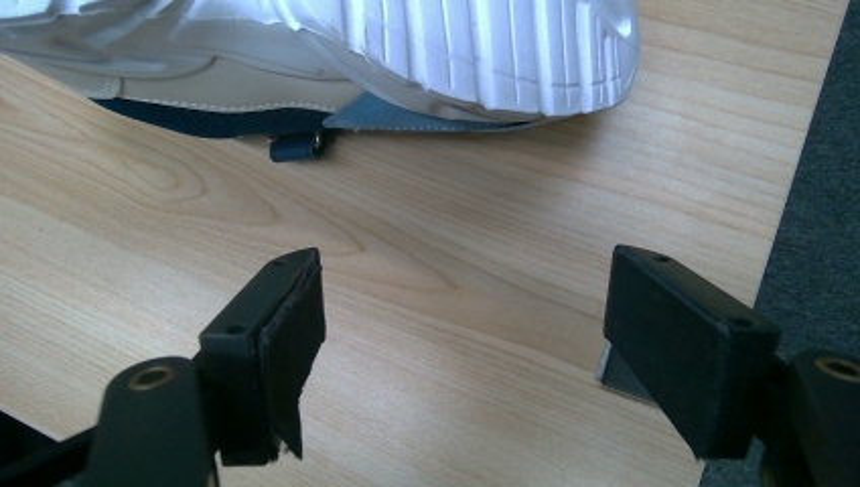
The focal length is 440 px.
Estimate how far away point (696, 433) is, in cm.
7.4
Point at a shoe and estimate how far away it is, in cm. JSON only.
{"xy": [362, 65], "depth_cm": 11.0}
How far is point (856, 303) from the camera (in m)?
0.721
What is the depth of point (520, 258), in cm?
16.9
